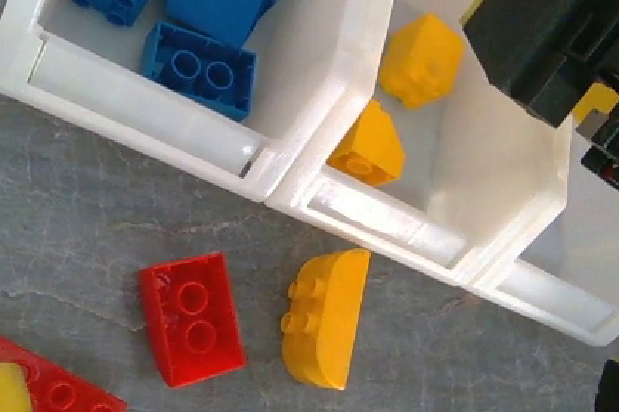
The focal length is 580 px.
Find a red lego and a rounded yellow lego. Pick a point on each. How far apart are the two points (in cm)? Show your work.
Red lego: at (191, 319), depth ≈ 23.4 cm
Rounded yellow lego: at (327, 315), depth ≈ 25.4 cm
Offset across the image ≈ 5.6 cm
Depth offset = 25.4 − 23.4 = 2.0 cm
Straight-line distance = √(offset across the image² + depth offset²) = √(5.6² + 2.0²) = 5.9 cm
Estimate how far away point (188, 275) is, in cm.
23.7
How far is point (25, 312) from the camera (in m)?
0.222
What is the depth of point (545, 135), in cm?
28.7
